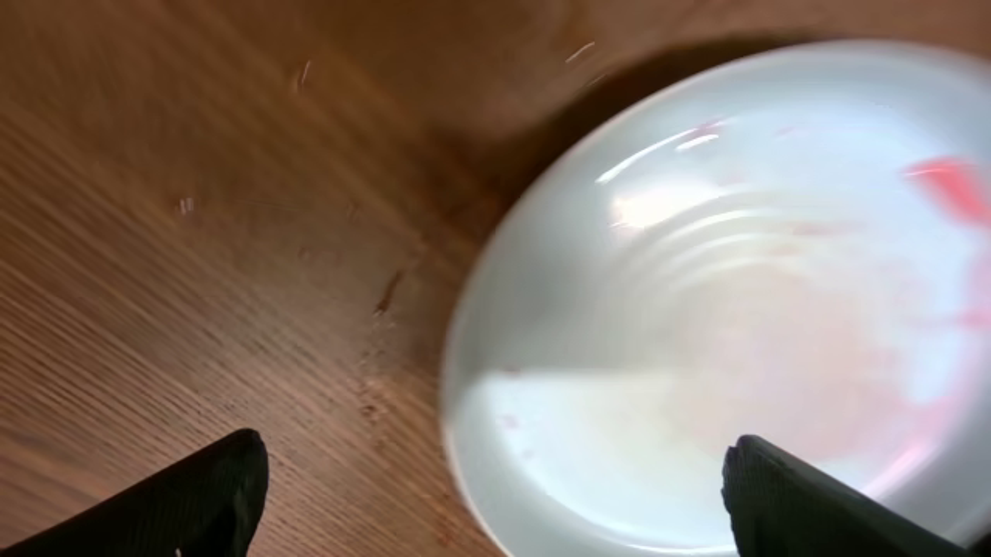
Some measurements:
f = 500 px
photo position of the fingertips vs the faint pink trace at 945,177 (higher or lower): Lower.
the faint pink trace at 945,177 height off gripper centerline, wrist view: Up 37 mm.
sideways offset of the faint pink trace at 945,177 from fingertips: Right 125 mm.
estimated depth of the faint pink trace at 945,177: 138 mm.
